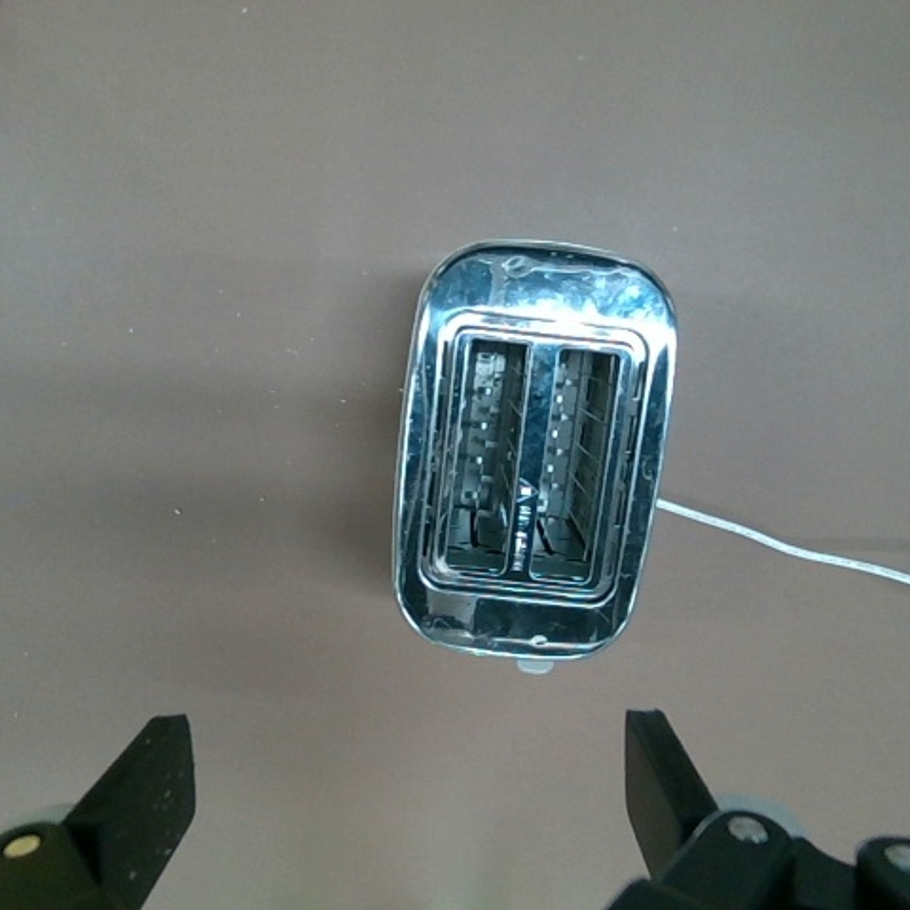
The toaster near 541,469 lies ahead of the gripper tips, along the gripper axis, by 26.9 centimetres.
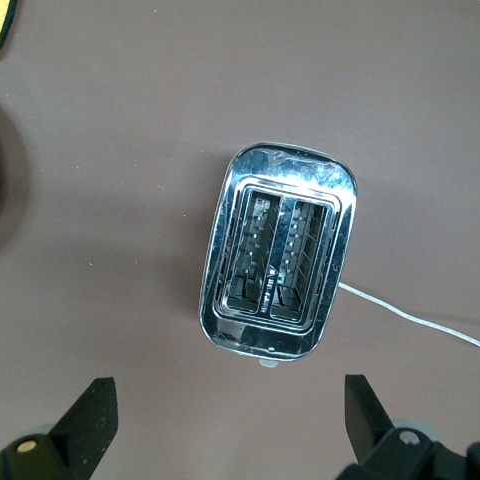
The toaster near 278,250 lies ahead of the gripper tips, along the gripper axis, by 27.4 centimetres.
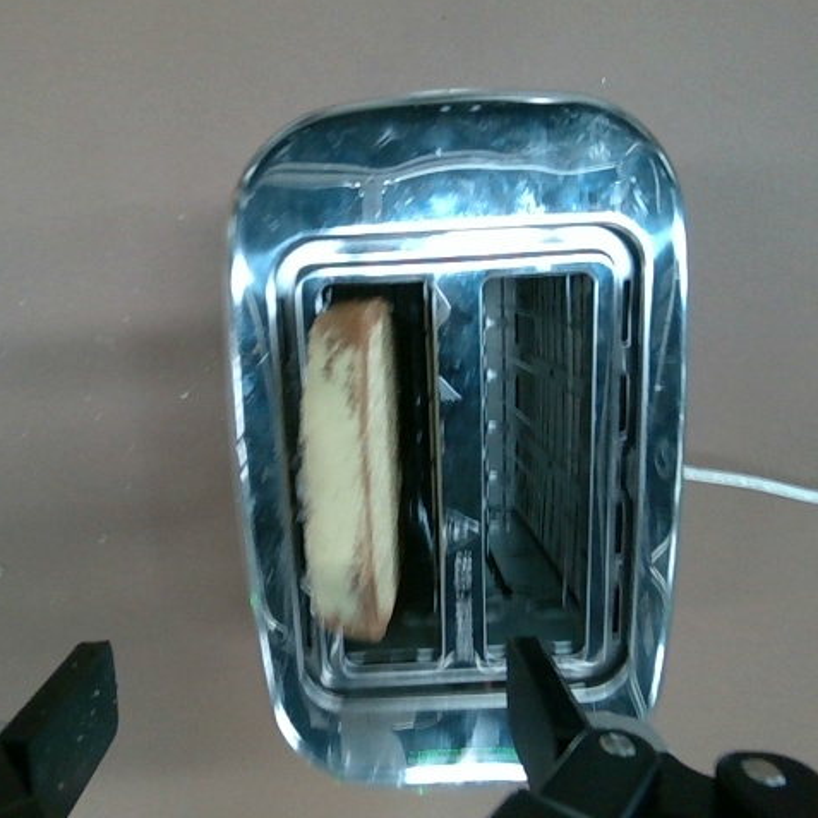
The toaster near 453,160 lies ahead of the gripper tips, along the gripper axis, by 5.0 centimetres.
